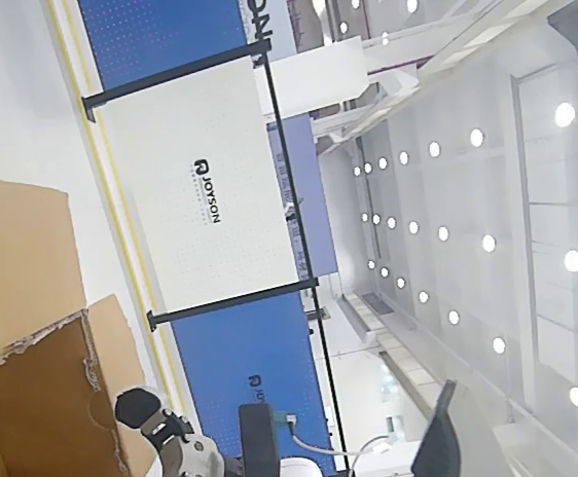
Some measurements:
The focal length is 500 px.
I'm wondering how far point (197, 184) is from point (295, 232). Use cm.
66.9 cm or so.
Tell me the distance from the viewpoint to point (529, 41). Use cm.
Point (529, 41) sits about 628.4 cm away.
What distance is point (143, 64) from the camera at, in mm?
Its depth is about 3125 mm.
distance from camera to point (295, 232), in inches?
Depth: 126.2 in.
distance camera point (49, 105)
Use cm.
The camera is 260.5 cm from point (49, 105).
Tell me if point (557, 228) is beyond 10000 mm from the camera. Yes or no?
No
